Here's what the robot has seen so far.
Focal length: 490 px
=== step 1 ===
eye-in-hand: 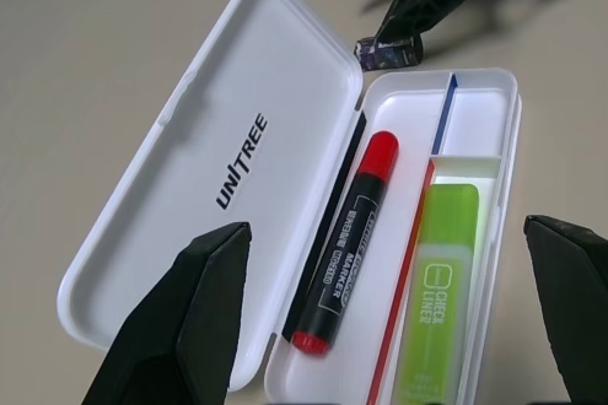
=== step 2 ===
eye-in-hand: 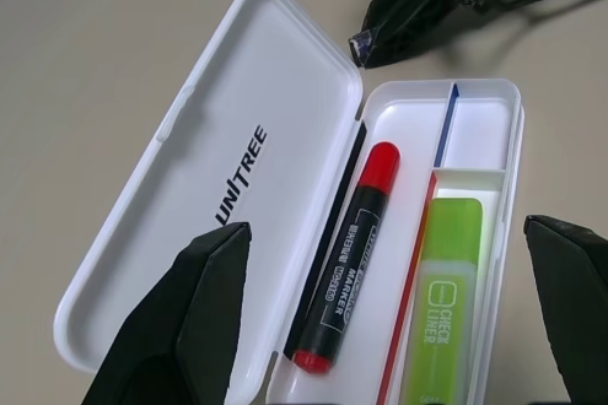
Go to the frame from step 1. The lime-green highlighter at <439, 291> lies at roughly 21cm from the camera.
